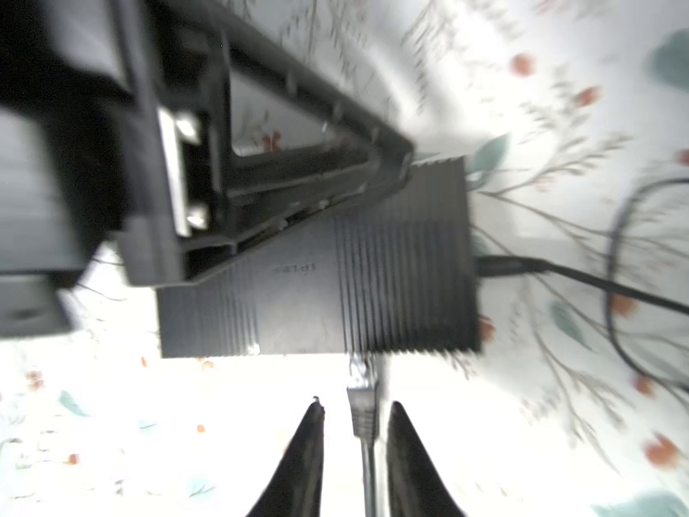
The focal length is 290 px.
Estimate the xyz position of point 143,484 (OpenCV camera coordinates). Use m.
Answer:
(-0.118, 0.125, 0.178)

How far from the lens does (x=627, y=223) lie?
0.354 ft

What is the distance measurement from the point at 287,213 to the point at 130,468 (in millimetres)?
191

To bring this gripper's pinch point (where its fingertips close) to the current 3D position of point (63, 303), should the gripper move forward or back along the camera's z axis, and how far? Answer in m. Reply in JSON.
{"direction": "back", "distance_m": 0.036}

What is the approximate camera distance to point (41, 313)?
59mm

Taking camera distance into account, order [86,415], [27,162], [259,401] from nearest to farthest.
[27,162] < [259,401] < [86,415]

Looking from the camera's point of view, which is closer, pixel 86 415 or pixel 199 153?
pixel 199 153

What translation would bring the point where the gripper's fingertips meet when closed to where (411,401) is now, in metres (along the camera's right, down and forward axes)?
(0.028, 0.013, 0.038)

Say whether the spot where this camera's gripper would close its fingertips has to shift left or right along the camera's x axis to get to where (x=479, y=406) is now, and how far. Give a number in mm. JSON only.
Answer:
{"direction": "right", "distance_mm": 56}

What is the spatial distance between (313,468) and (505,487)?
103 mm

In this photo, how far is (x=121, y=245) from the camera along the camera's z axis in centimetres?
7.2

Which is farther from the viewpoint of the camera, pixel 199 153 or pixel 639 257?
pixel 639 257

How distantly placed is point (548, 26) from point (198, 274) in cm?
15.7

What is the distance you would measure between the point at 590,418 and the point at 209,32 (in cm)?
17.0

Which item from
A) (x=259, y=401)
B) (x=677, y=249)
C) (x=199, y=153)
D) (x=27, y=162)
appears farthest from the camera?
(x=259, y=401)

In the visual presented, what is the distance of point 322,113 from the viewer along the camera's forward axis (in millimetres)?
76

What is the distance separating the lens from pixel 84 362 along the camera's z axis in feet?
0.615

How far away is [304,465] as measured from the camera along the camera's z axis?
0.068m

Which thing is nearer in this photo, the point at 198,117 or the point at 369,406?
the point at 198,117

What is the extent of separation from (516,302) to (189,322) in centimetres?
14.2

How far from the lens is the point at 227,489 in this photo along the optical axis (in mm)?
163

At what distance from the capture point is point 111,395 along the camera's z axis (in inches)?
7.18

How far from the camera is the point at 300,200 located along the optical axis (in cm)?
9.3

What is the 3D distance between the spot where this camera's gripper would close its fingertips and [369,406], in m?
0.041

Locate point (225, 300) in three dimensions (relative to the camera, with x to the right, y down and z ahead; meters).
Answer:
(-0.050, 0.017, 0.127)

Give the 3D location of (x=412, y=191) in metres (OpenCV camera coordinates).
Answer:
(0.025, -0.023, 0.103)
